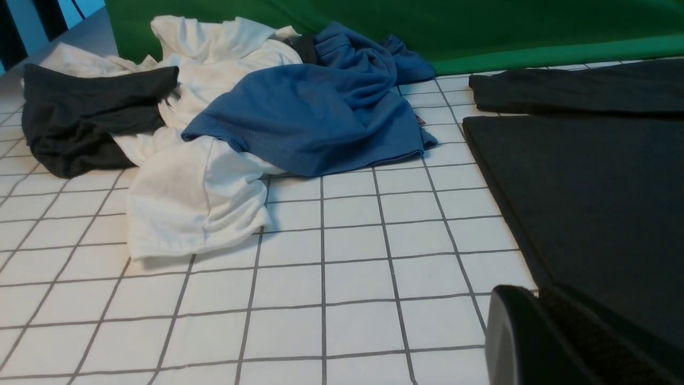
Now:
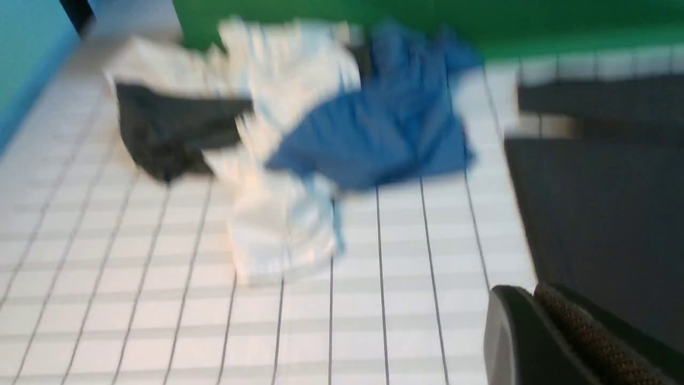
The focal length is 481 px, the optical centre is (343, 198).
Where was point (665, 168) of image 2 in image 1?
[645, 140]
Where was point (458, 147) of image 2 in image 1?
[414, 133]
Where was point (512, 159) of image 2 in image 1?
[474, 143]
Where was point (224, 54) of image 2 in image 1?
[158, 60]
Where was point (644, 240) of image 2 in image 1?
[639, 199]
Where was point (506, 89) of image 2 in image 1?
[460, 94]
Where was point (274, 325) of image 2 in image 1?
[170, 310]
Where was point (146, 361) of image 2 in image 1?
out of view
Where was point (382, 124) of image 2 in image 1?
[327, 100]
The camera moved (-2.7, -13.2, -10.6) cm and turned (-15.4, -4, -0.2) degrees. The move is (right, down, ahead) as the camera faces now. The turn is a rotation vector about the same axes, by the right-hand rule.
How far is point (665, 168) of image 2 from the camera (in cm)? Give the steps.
In image 1: (645, 140)
Lens distortion: small
With the camera's turn undone = (645, 140) rotated by (15.4, 4, 0.2) degrees = (720, -5)
Shift in y = -5 - 168 = -173 px
Pixels from centre = -5 - 198 = -203 px
Depth = (focal length * move down - pixels from centre * move ahead) / shift = (481 * (-13.2) - (-203) * (-10.6)) / (-173) = (-6349.2 - 2151.8) / (-173) = -8501 / (-173) = 49.1 cm
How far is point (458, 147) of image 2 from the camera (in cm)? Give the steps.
In image 1: (414, 133)
Lens distortion: small
With the camera's turn undone = (414, 133) rotated by (15.4, 4, 0.2) degrees = (456, -9)
Shift in y = -9 - 147 = -156 px
Pixels from centre = -9 - 198 = -207 px
Depth = (focal length * move down - pixels from centre * move ahead) / shift = (481 * (-13.2) - (-207) * (-10.6)) / (-156) = (-6349.2 - 2194.2) / (-156) = -8543.4 / (-156) = 54.8 cm
